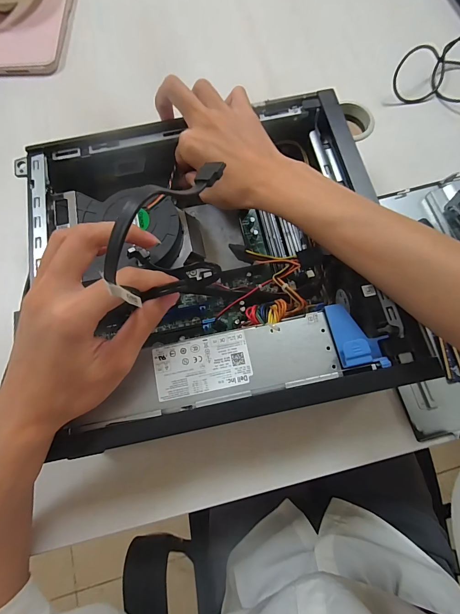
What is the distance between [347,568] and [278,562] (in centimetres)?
8.8

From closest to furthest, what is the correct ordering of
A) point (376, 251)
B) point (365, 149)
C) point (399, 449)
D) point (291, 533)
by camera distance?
point (376, 251), point (399, 449), point (365, 149), point (291, 533)

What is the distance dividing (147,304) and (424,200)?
0.361 m

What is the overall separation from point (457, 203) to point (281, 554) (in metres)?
0.495

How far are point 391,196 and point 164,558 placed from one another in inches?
22.83

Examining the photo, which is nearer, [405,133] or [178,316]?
[178,316]

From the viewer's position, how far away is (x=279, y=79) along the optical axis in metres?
0.443

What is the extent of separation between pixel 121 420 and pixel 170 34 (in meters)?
0.548

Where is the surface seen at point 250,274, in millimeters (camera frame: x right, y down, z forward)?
(22, -36, 332)

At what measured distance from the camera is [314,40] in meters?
0.462

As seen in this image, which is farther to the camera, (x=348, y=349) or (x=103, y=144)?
(x=103, y=144)

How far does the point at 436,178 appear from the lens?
14.68 inches

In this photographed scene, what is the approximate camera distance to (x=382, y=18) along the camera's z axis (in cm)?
46.7

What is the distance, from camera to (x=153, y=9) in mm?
476

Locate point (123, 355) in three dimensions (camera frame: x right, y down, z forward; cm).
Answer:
(-7.0, 3.2, 19.8)

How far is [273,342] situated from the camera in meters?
0.251

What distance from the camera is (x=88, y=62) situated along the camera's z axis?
0.452m

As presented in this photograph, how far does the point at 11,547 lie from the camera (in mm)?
231

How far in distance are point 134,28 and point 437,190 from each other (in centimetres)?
49.7

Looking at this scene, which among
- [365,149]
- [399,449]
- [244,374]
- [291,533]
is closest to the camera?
[244,374]

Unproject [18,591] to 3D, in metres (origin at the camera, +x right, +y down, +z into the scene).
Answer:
(-0.175, 0.234, 0.251)

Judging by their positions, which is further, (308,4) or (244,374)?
(308,4)

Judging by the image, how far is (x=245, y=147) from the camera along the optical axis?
0.263 meters
